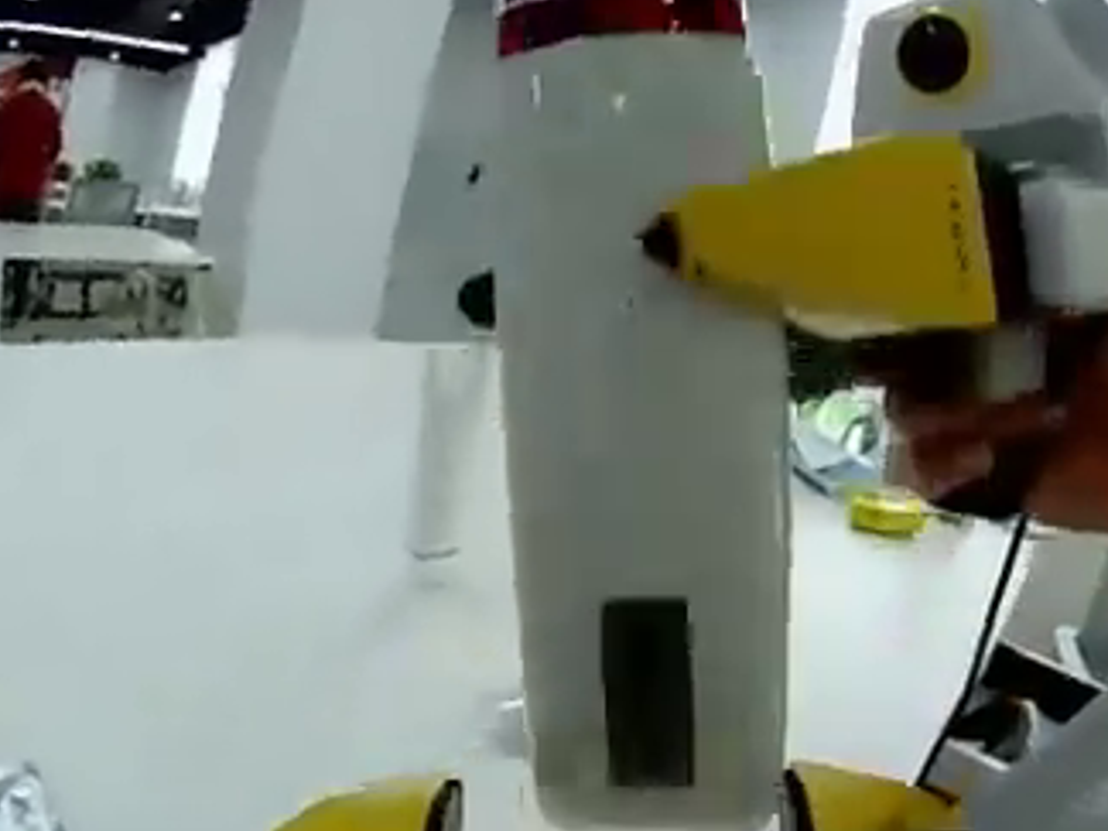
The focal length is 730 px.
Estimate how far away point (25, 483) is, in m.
0.472
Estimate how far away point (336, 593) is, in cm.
48.1
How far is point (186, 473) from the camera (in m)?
0.591
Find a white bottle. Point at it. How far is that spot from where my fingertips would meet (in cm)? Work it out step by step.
Where the fingertips would meet: at (597, 725), depth ≈ 12.4 cm
White bottle: at (641, 388), depth ≈ 9.0 cm
Forward = object depth − fingertip depth = 9.0 − 12.4 = -3.4 cm
Right of the fingertips ≈ 0.6 cm
Down from the fingertips ≈ -5.8 cm
Distance = √(forward² + right² + down²) = √((-3.4)² + 0.6² + (-5.8)²) = 6.7 cm
